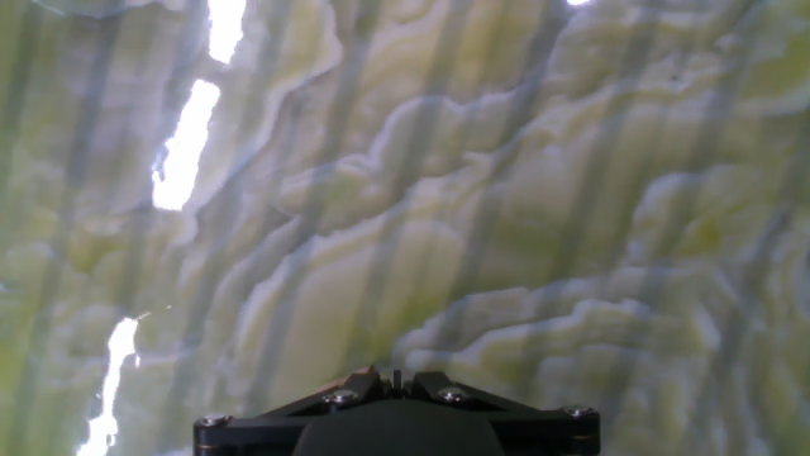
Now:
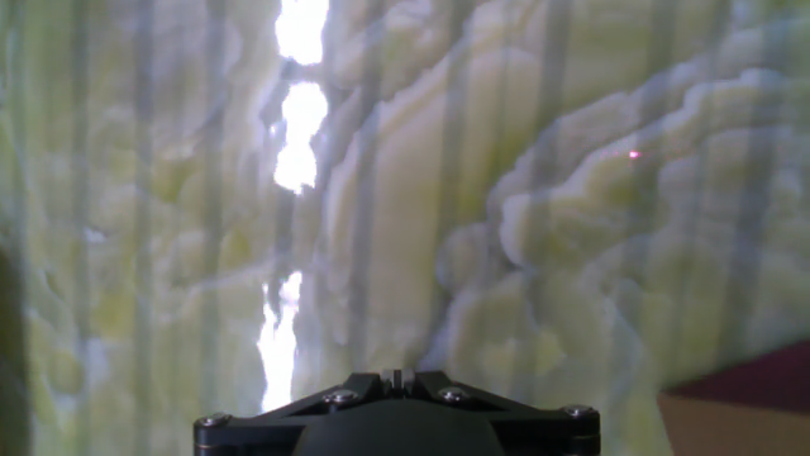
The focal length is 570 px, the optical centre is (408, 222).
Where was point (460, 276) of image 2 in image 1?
hidden
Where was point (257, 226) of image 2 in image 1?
[169, 316]
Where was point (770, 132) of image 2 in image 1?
[634, 352]
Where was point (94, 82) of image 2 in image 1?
[27, 135]
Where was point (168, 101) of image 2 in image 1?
[103, 176]
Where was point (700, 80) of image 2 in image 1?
[590, 296]
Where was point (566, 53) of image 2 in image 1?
[487, 242]
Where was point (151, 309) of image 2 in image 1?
[40, 368]
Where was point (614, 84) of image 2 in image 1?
[521, 279]
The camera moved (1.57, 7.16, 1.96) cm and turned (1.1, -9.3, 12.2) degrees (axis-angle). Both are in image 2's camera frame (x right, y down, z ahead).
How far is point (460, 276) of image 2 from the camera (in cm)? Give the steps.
Match in image 1: hidden, so can't triangulate
Depth ≈ 26.3 cm
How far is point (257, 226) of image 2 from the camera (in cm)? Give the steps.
Match in image 1: (169, 316)
Lens distortion: small
With the camera's turn undone = (169, 316) rotated by (-1.1, 9.3, -12.2) degrees = (295, 359)
Disparity in y = 359 − 226 = 133 px
Pixels from centre = 359 − 222 = 137 px
Depth = (focal length × move down − pixels from centre × move ahead) ÷ disparity = (570 × 7.16 − 137 × 1.96) ÷ 133 = (4081.2 − 268.52) ÷ 133 = 3812.68 ÷ 133 = 28.7 cm
